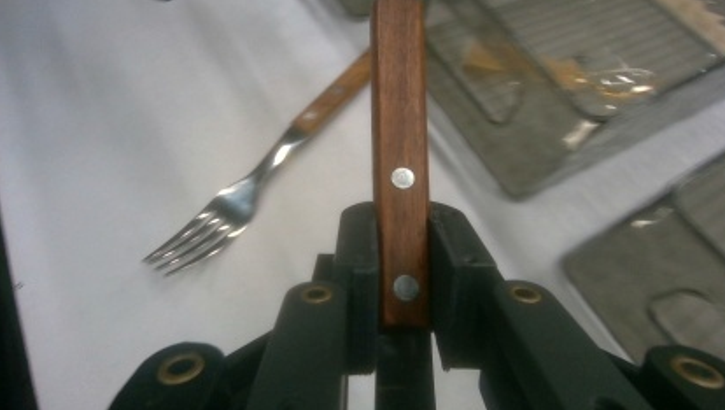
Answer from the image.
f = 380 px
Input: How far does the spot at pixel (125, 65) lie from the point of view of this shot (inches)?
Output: Approximately 9.5 inches.
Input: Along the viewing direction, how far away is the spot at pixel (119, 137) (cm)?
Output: 21.7 centimeters or so.
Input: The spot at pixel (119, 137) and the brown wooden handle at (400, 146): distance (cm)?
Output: Estimated: 19.5 centimeters.
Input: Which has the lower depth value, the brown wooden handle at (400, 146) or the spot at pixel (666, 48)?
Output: The brown wooden handle at (400, 146) is nearer the lens.
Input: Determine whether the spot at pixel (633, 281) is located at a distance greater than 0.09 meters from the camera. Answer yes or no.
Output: yes
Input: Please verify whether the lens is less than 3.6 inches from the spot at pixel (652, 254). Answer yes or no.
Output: no
